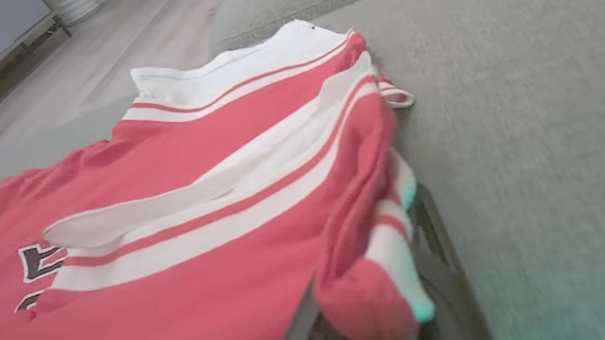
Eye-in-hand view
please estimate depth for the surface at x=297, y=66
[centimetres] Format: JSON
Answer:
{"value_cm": 24.5}
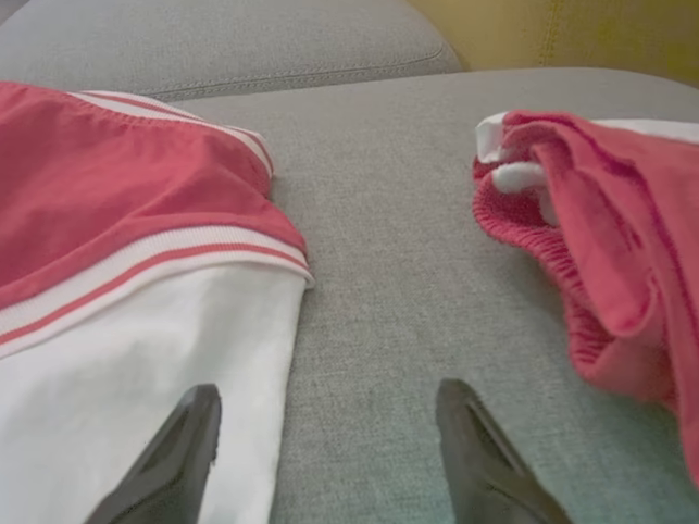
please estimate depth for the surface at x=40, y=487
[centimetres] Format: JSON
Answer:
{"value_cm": 11.7}
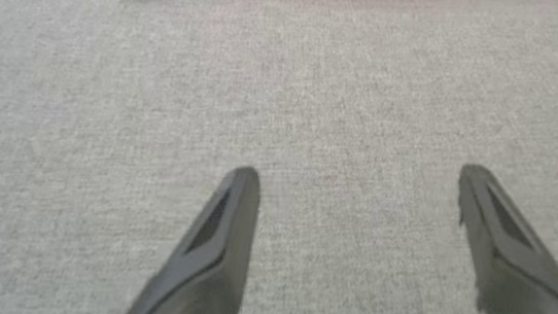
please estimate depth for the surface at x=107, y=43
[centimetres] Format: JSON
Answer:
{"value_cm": 23.4}
